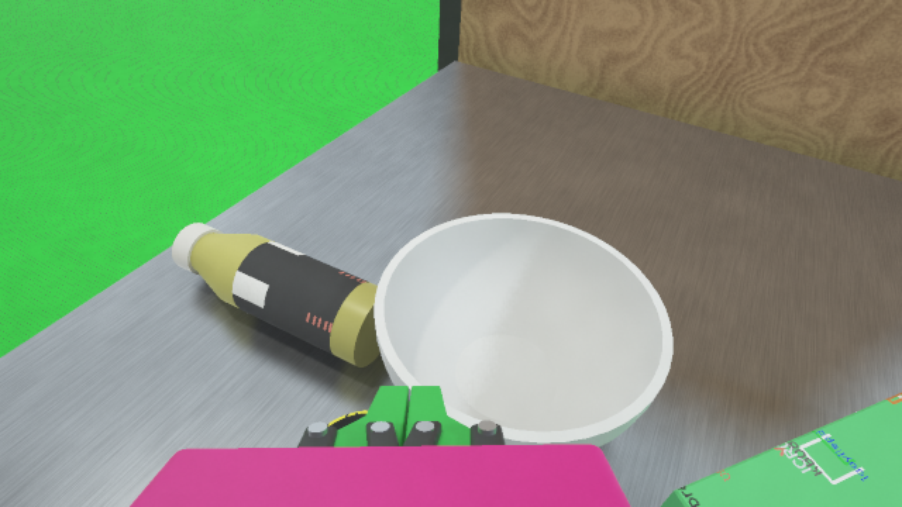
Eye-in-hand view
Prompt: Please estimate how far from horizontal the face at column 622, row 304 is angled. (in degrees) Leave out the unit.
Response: 74

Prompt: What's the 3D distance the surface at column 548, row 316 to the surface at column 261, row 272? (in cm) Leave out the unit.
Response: 16.5

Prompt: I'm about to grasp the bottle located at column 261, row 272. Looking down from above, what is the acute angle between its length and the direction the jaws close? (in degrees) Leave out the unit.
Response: 28

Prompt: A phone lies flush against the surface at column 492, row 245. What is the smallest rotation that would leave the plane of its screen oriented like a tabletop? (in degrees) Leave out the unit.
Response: 75

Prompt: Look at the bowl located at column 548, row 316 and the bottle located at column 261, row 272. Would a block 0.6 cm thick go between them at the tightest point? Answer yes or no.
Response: no

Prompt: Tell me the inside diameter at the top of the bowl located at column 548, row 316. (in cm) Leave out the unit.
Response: 13.0

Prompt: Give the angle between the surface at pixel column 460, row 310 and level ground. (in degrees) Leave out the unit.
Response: 42

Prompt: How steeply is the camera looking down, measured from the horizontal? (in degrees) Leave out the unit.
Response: 42

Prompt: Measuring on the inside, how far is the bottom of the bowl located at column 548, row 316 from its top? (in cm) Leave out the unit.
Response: 5.9

